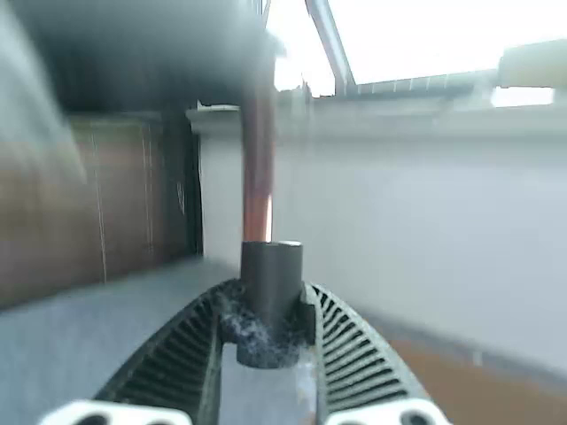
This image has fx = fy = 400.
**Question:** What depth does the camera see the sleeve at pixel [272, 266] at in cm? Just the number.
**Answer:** 11.6

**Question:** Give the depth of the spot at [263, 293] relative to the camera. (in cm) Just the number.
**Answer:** 11.5

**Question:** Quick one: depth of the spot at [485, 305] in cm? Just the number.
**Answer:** 46.2

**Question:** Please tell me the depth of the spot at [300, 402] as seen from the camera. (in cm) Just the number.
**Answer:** 36.7

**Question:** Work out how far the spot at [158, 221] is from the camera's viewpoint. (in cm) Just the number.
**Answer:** 78.4

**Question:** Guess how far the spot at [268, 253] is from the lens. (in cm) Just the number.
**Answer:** 11.6

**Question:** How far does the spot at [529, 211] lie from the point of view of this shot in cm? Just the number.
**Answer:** 42.1

